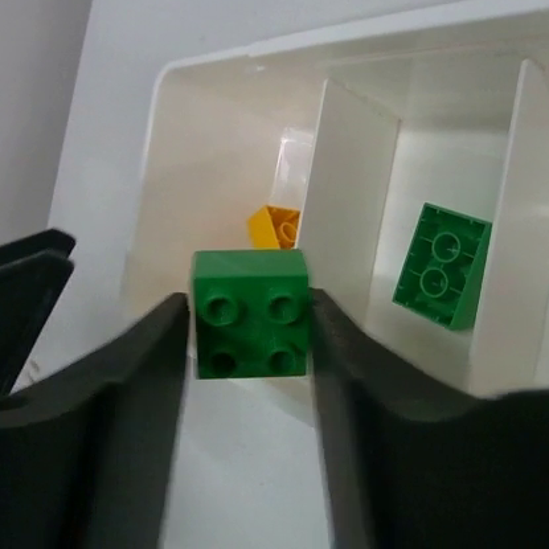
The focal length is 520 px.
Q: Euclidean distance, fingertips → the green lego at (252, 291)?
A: 1.2 cm.
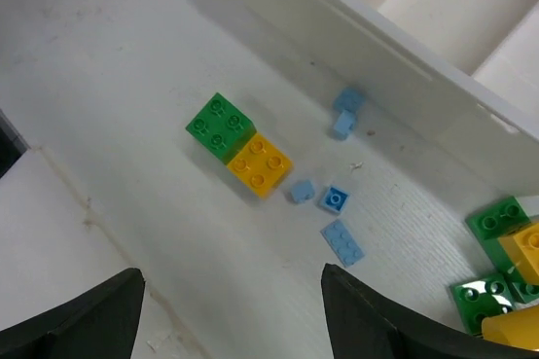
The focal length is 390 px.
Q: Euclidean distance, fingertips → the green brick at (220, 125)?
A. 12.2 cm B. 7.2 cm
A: A
